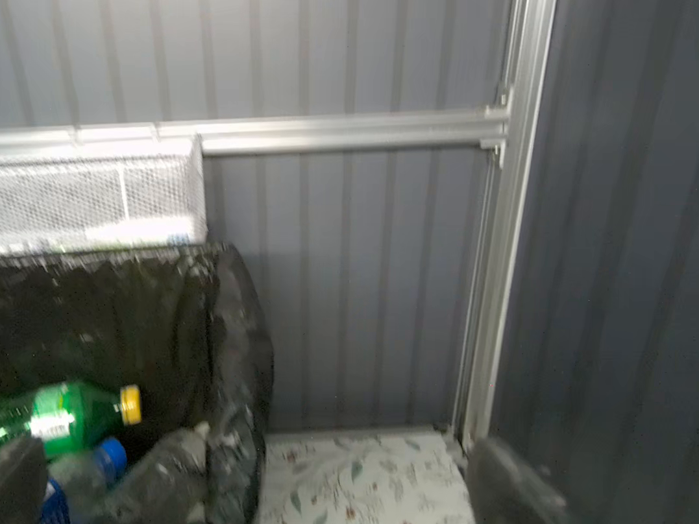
Pixel (698, 464) appears at a camera distance of 41.3cm.
Comparing pixel (485, 199) and pixel (439, 4), the more distant object is pixel (485, 199).
The Euclidean distance from pixel (511, 216) to pixel (698, 464) measures 28.5cm.
Pixel (511, 216) and pixel (24, 491) differ in depth, and the closer of them is pixel (24, 491).
The range from the camera to pixel (141, 288) is 40.3cm.
From the viewpoint of this photo, pixel (171, 455) is 39.4cm away.
